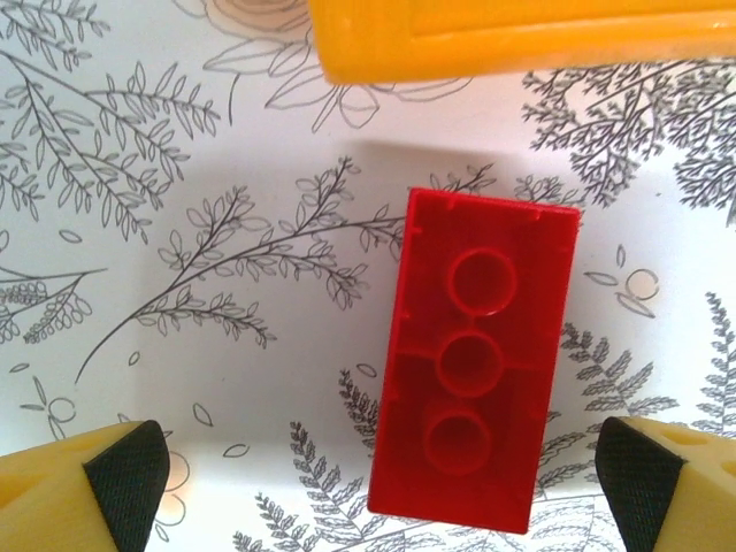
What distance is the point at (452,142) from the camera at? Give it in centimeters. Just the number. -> 10.4
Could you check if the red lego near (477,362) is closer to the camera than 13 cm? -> yes
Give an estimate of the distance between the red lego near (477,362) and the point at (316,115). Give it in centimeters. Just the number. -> 6.7
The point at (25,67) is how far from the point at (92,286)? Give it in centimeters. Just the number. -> 5.5
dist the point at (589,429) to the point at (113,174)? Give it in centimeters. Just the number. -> 13.1
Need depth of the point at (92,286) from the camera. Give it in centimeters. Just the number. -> 11.0
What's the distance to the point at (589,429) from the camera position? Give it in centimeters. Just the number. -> 10.8
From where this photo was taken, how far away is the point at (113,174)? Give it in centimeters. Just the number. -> 10.8
